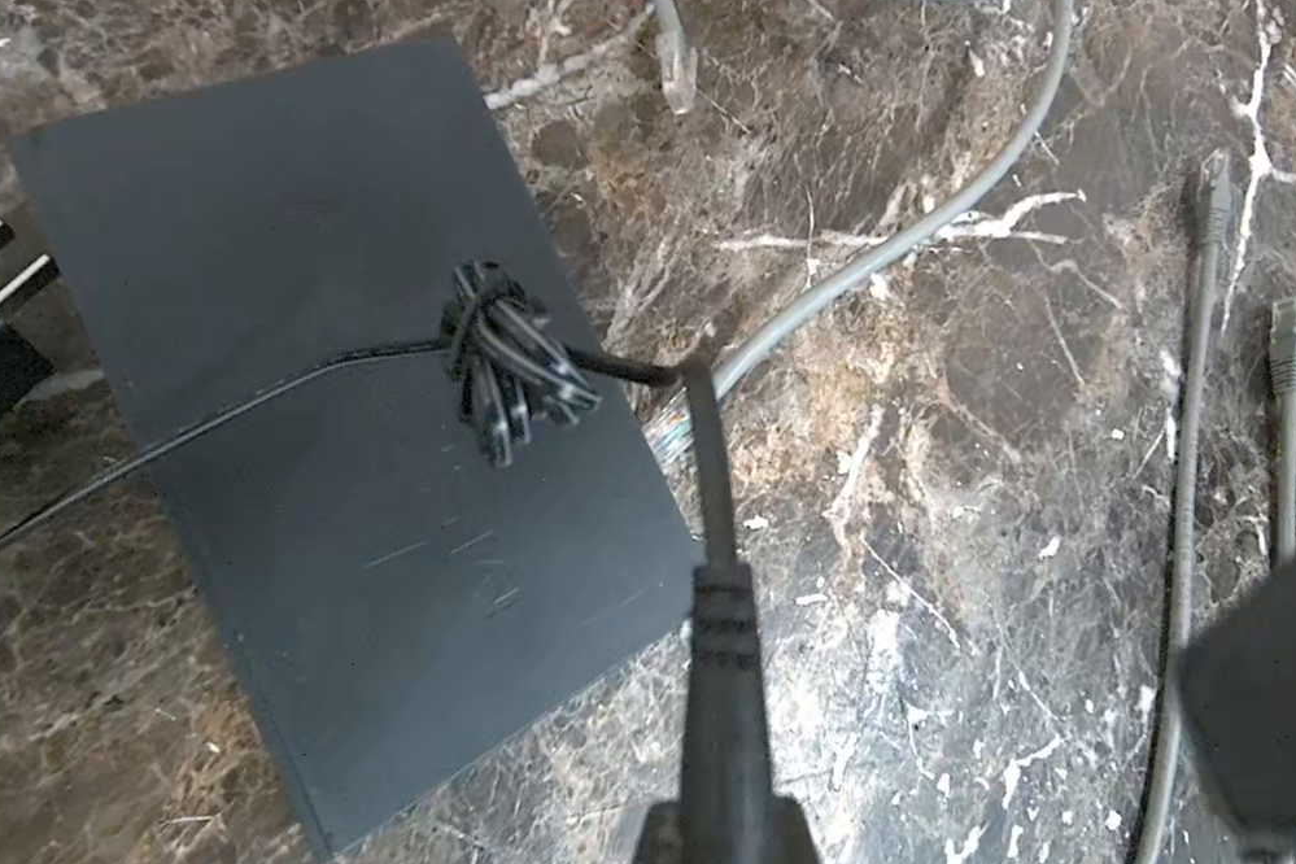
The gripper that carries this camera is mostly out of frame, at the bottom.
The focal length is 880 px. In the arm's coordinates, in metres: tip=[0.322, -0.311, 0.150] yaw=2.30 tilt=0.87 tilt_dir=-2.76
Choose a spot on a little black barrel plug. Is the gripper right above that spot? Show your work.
Little black barrel plug: pixel (727, 702)
Spot straight below the gripper: (493, 753)
Error right in the image ~ -0.006 m, ignoring height (the point only appears right of the landing spot because of the viewpoint)
Error up in the image ~ 0.015 m
Image right, in the arm's axes = (cos(yaw), sin(yaw)) = (cos(2.30), sin(2.30)) = (-0.666, 0.746)
Image up, in the arm's axes = (-sin(yaw), cos(yaw)) = (-0.746, -0.666)
Move = error right * image right + error up * image up = -0.006 * (-0.666, 0.746) + 0.015 * (-0.746, -0.666) = (-0.007, -0.014) m
Goal = tip + move = (0.322, -0.311) + (-0.007, -0.014) = (0.315, -0.325) m
Distance to move = sqrt((-0.007)**2 + (-0.014)**2) = 0.016 m
Lined up (within 0.02 m)? 0.016 < 0.02, so yes
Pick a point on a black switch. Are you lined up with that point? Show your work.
Black switch: pixel (350, 446)
Spot straight below the gripper: (493, 753)
Error right in the image ~ -0.042 m
Error up in the image ~ 0.063 m
Image right, in the arm's axes = (cos(yaw), sin(yaw)) = (cos(2.30), sin(2.30)) = (-0.666, 0.746)
Image up, in the arm's axes = (-sin(yaw), cos(yaw)) = (-0.746, -0.666)
Move = error right * image right + error up * image up = -0.042 * (-0.666, 0.746) + 0.063 * (-0.746, -0.666) = (-0.019, -0.073) m
Goal = tip + move = (0.322, -0.311) + (-0.019, -0.073) = (0.303, -0.384) m
Distance to move = sqrt((-0.019)**2 + (-0.073)**2) = 0.075 m
Lined up (within 0.02 m)? 0.075 >= 0.02, so no
